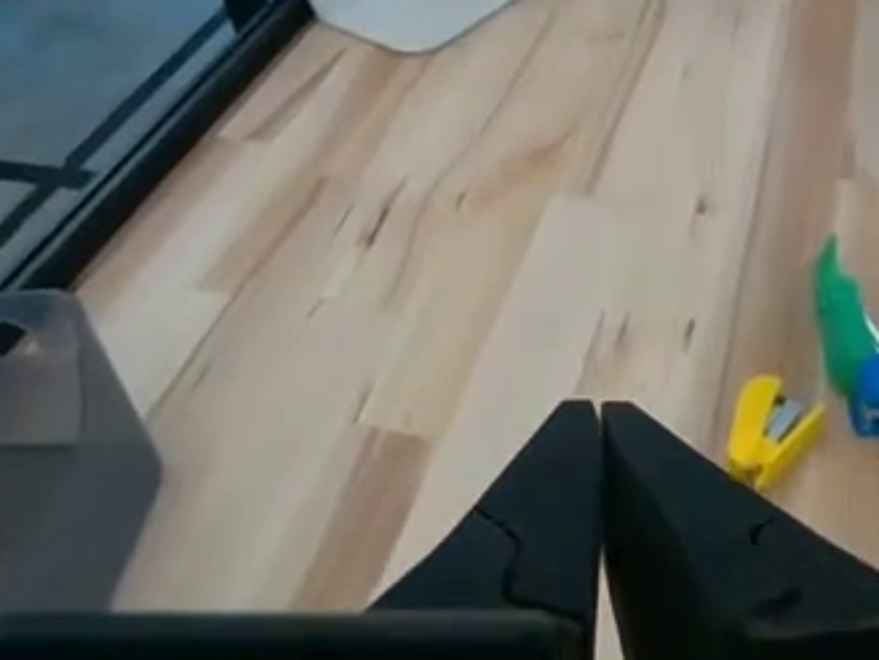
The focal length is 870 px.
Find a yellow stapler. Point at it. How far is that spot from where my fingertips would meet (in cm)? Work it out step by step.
Where the fingertips would meet: at (601, 437), depth ≈ 11.0 cm
Yellow stapler: at (773, 434), depth ≈ 29.7 cm
Forward = object depth − fingertip depth = 29.7 − 11.0 = 18.7 cm
Right of the fingertips ≈ 7.6 cm
Down from the fingertips ≈ 3.2 cm
Distance = √(forward² + right² + down²) = √(18.7² + 7.6² + 3.2²) = 20.4 cm
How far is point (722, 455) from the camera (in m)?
0.310
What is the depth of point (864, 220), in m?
0.382
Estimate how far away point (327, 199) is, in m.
0.453
